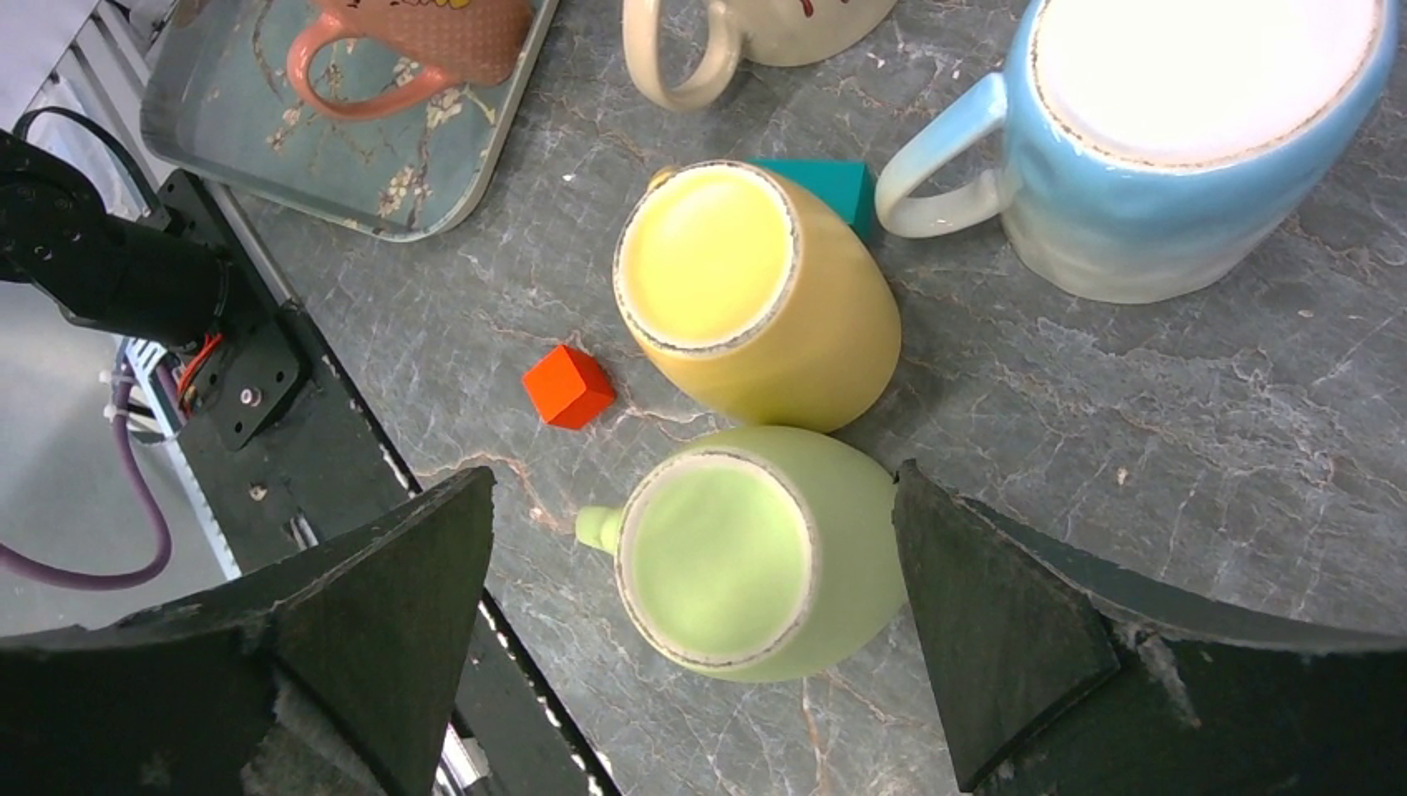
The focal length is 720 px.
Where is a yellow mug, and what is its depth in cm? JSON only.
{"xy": [754, 299], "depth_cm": 19.0}
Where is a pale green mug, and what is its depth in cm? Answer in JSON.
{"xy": [749, 534], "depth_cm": 18.1}
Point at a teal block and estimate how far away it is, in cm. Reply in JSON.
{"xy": [837, 181], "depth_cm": 26.8}
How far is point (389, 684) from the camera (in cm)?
9.8
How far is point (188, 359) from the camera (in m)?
0.428
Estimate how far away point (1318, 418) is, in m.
0.221
